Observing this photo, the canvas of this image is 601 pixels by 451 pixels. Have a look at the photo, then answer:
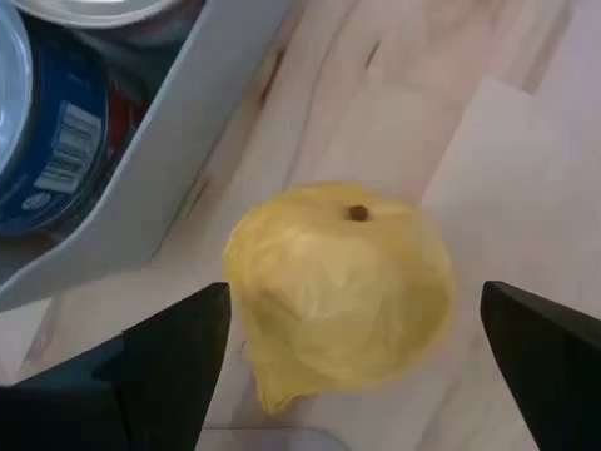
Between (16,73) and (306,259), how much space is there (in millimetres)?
102

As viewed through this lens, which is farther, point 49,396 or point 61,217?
point 61,217

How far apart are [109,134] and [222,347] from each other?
0.320ft

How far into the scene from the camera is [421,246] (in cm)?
11.8

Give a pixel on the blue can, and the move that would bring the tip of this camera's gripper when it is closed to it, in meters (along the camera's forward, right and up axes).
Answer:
(15,164), offset (0.020, -0.103, 0.039)

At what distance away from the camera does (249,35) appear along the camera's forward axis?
0.527 ft

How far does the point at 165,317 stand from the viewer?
0.083 metres

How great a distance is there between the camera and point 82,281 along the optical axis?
139 millimetres

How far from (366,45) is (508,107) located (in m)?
0.064

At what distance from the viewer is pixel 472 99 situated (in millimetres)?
162

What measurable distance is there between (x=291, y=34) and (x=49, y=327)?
7.12 inches

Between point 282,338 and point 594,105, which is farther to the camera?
point 594,105

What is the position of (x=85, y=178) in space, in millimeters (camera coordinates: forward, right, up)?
(152, -78, 17)

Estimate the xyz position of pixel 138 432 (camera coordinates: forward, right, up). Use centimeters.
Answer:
(6.4, -2.5, -3.2)

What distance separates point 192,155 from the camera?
6.66 inches

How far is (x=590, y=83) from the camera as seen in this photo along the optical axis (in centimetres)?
15.1

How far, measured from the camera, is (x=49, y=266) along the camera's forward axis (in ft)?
0.381

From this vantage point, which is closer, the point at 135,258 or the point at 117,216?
the point at 117,216
